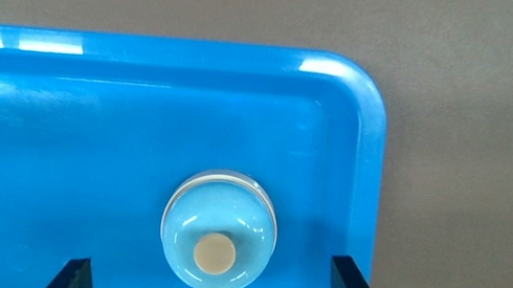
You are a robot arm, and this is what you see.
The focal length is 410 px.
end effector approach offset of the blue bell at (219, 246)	29 mm
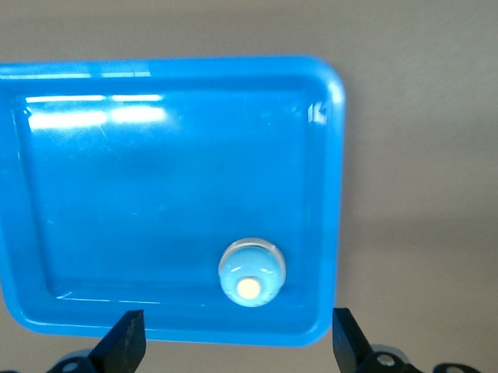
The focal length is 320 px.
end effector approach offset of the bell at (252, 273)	119 mm
